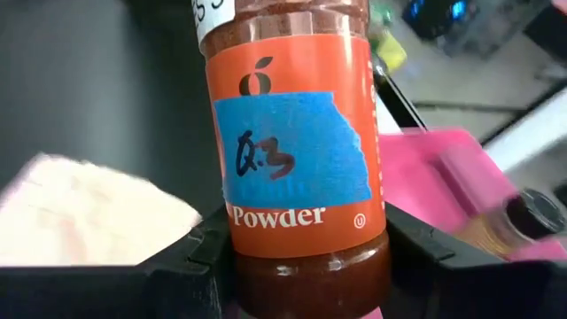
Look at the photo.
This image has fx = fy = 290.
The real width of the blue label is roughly 3.3 centimeters.
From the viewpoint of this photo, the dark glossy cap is 24.9 centimeters away.
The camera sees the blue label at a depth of 6.4 centimeters.
